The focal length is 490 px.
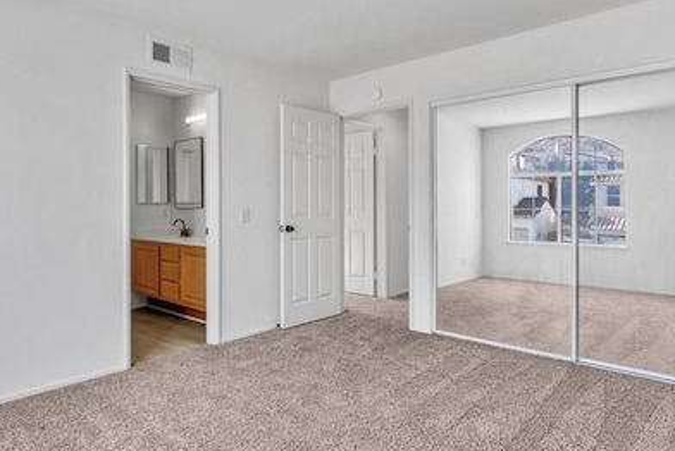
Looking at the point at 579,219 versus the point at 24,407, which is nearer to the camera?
the point at 24,407

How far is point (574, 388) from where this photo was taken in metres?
3.22

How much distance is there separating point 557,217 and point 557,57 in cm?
117

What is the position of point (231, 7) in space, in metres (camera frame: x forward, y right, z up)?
(3.09, -0.70, 1.42)

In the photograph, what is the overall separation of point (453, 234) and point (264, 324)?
72.3 inches

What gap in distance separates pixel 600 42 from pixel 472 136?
3.73ft

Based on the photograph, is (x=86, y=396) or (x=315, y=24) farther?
(x=315, y=24)

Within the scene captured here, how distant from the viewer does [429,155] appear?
432 centimetres

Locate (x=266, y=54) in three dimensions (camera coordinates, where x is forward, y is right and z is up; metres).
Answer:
(4.08, -0.62, 1.46)

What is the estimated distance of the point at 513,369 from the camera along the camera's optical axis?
354 cm

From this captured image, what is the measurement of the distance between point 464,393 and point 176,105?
4.37m

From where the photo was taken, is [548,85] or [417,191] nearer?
[548,85]

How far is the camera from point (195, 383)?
3114 mm

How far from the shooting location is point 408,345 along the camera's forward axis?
4049mm

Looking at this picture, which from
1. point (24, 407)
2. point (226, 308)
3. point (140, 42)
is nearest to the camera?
point (24, 407)

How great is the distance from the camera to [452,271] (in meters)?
4.48

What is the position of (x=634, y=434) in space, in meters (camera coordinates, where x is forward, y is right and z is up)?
(2.61, 1.42, -1.01)

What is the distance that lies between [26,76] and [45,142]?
39 cm

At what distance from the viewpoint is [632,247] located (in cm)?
359

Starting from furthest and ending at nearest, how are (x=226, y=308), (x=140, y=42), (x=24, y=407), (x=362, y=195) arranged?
(x=362, y=195) > (x=226, y=308) > (x=140, y=42) > (x=24, y=407)

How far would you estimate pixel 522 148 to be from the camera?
13.3ft

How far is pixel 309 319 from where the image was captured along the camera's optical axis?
4690 millimetres

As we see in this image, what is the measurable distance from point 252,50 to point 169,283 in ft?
7.73
